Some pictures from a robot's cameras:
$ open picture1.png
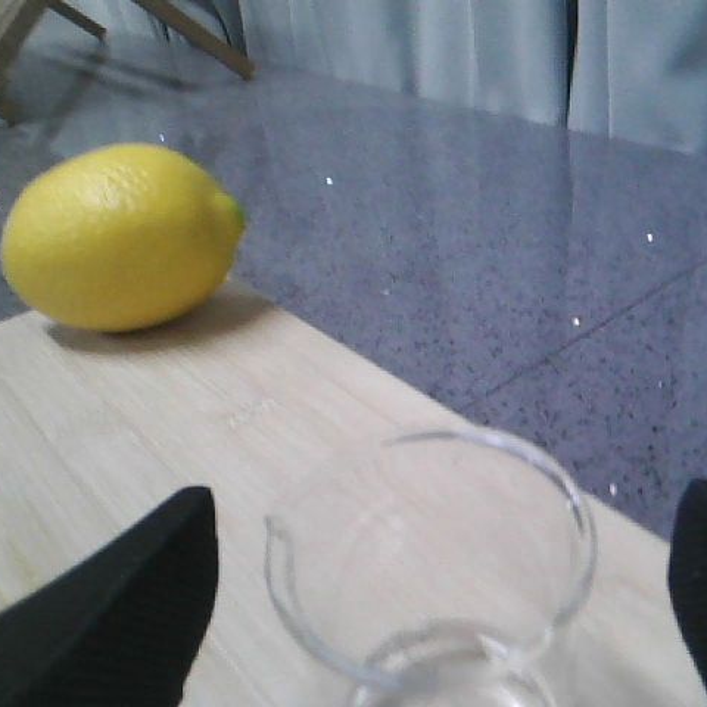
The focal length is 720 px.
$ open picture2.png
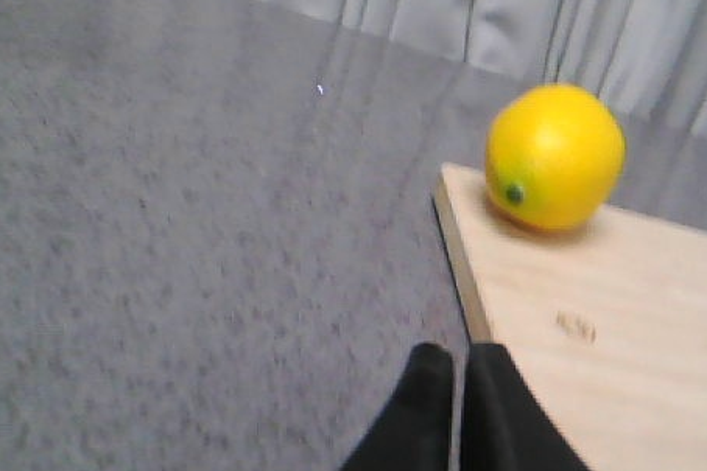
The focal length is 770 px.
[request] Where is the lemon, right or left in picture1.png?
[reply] Left.
